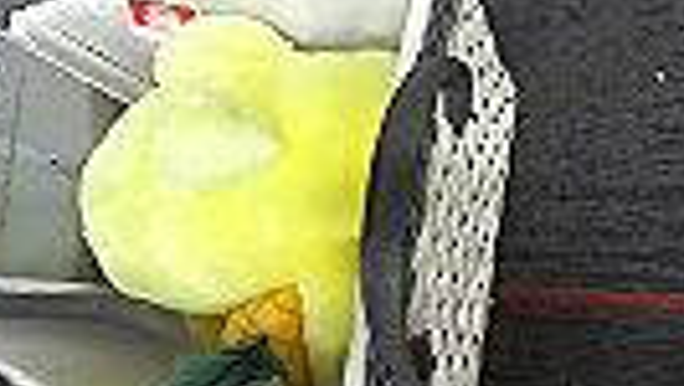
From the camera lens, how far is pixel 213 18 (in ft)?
0.972

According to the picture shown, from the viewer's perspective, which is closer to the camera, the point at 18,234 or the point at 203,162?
the point at 203,162

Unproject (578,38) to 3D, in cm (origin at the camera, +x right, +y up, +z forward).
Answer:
(17.4, 11.4, 32.6)

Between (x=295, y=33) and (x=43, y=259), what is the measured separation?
228 mm

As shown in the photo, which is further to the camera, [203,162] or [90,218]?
[90,218]

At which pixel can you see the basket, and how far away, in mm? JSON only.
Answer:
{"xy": [455, 187], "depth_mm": 227}

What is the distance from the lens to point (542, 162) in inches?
12.52

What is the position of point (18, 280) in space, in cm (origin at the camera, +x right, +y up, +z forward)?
(-20.6, -5.6, 28.7)

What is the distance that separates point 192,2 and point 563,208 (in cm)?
28.6

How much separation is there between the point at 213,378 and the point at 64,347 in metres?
0.190

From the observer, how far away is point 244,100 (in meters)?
0.223

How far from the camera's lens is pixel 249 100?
24.5cm

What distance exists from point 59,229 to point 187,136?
181mm

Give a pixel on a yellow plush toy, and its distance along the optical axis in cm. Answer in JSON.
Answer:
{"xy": [239, 187], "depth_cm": 23.7}

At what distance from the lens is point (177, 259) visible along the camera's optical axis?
0.244 meters

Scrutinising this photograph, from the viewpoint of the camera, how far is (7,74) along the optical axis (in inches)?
12.05

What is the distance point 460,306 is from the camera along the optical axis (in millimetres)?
251

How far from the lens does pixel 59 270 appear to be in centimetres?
31.2
